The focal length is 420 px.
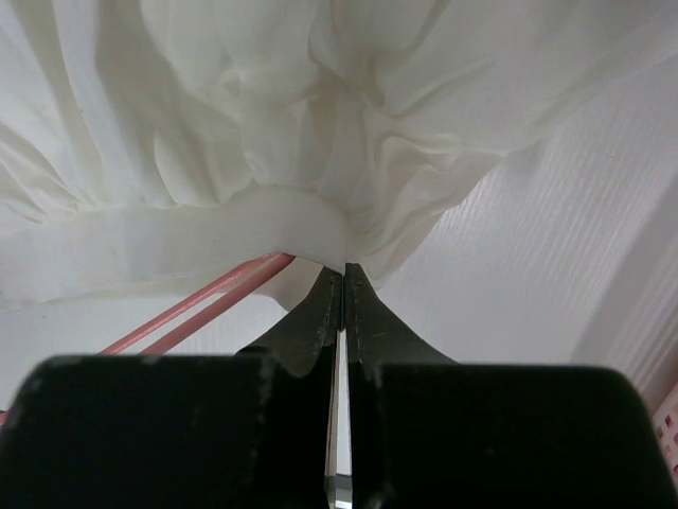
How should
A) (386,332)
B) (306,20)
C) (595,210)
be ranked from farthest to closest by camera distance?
1. (595,210)
2. (306,20)
3. (386,332)

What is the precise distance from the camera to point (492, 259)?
235 millimetres

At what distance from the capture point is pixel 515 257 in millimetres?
234

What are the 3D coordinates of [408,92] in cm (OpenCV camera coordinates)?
(2.7, -6.8, 17.7)

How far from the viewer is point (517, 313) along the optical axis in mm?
247

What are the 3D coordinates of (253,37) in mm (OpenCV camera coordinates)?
(-37, -87, 167)

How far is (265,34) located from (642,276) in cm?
24.1

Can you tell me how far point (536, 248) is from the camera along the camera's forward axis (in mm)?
232

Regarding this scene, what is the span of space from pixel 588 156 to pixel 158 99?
0.705ft

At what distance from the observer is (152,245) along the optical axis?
0.21 meters

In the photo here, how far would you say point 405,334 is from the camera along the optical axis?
0.299ft

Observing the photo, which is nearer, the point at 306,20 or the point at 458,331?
the point at 306,20

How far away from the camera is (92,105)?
179mm

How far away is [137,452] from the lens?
0.03 metres

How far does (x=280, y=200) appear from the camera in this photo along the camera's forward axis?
0.19 metres

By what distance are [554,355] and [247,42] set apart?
0.25 meters

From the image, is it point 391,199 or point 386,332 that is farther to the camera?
point 391,199

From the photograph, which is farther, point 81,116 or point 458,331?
point 458,331

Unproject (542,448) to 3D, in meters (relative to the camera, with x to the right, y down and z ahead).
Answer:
(0.017, 0.017, 0.034)

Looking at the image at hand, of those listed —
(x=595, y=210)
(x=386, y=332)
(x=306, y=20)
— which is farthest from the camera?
(x=595, y=210)

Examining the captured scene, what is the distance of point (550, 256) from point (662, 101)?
92 mm

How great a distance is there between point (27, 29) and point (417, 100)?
0.534 ft

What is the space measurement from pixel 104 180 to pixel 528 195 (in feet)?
0.72
